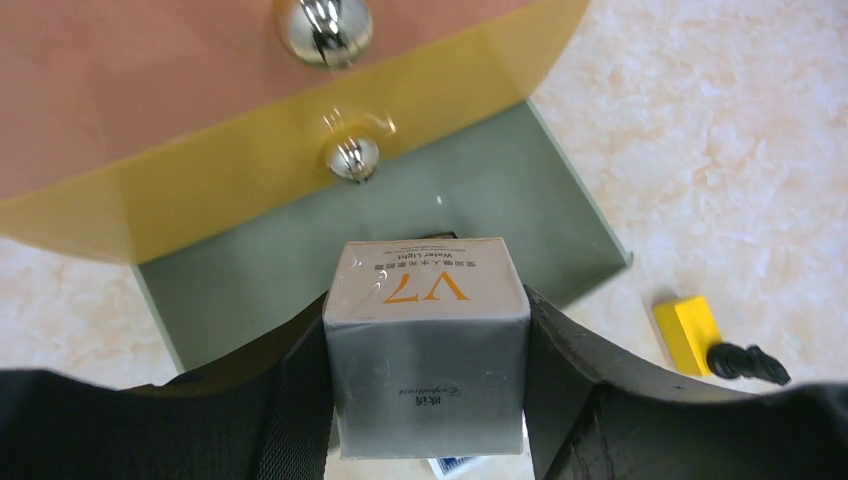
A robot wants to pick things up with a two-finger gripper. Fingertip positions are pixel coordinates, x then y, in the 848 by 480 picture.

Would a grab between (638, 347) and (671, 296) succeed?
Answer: No

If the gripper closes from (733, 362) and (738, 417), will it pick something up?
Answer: No

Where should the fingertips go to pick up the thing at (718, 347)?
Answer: [[726, 332], [730, 386]]

